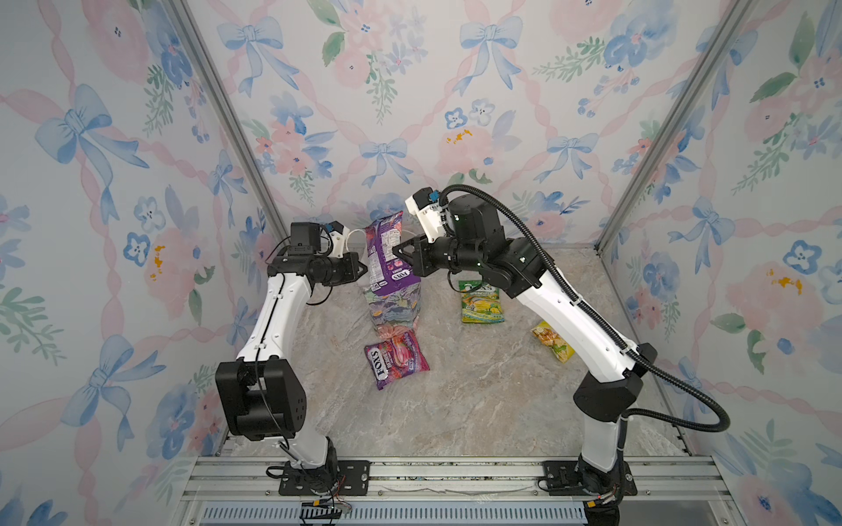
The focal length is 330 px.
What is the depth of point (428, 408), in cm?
86.1
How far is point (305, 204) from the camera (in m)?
1.131
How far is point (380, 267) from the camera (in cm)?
68.9
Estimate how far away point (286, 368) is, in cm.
44.4
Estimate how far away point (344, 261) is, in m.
0.752
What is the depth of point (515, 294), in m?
0.497
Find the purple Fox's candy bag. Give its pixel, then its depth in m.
(397, 356), 0.912 m
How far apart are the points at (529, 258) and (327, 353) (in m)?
0.694
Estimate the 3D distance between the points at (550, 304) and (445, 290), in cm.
64.6
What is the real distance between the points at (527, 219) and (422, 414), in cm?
76.1
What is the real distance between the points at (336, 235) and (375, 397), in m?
0.439
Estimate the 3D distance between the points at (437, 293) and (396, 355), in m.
0.272
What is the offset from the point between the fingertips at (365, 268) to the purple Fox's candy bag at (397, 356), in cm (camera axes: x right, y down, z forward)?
7.8, 24.2, 6.3
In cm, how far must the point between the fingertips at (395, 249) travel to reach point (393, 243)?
1.2
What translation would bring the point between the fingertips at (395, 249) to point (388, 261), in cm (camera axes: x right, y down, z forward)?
-1.6, 2.2, 1.8
